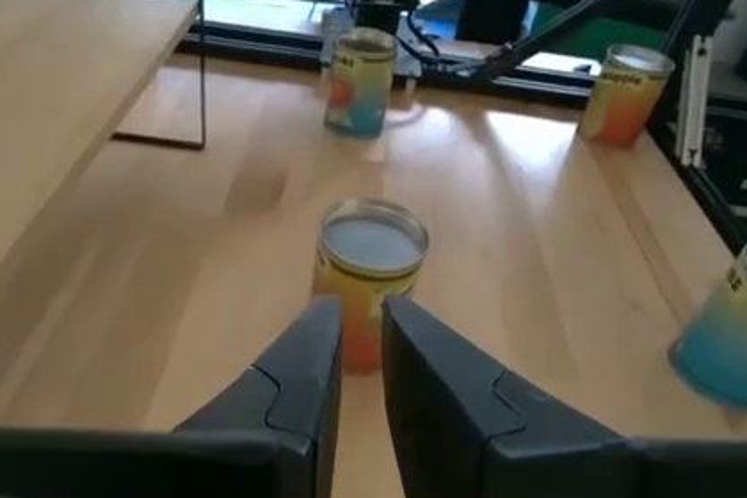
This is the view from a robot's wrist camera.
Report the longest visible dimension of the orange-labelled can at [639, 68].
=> I'd guess 4.2 inches.
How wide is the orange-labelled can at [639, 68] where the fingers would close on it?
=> About 2.6 inches, judging by the image.
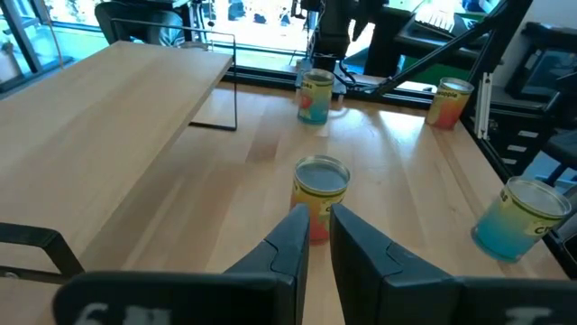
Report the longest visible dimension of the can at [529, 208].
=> I'd guess 4.4 inches.
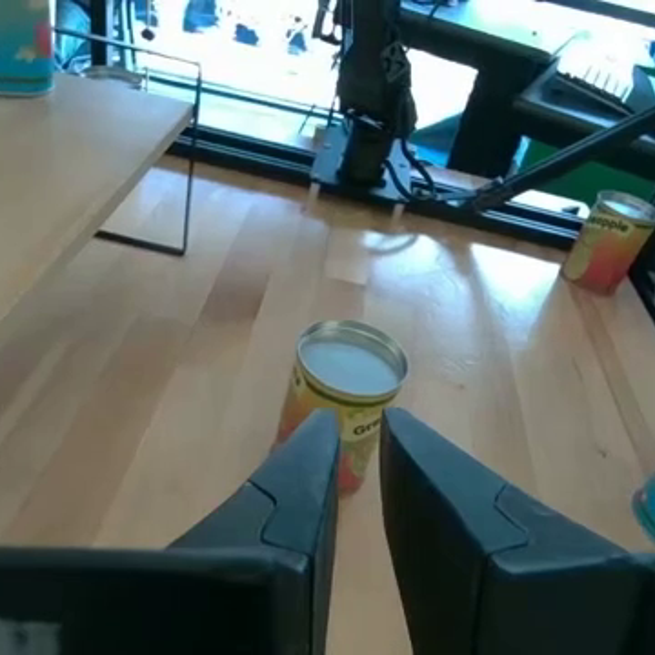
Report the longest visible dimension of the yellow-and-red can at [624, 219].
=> I'd guess 4.4 inches.
